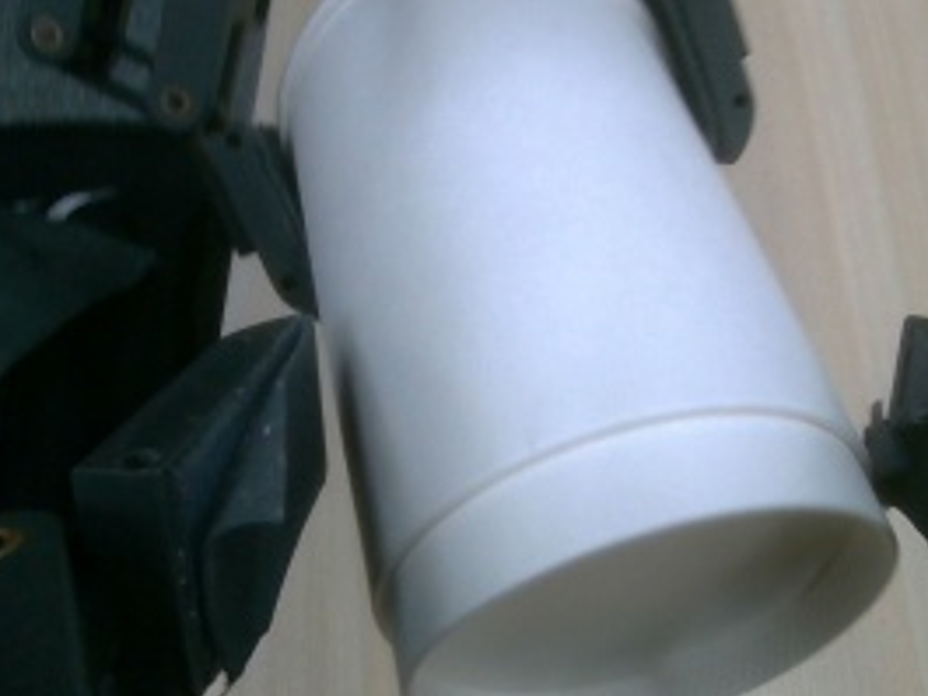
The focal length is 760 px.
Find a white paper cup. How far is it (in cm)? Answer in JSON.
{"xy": [632, 543], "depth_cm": 7.8}
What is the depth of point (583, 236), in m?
0.096
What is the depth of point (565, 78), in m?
0.113
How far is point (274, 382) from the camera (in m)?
0.082
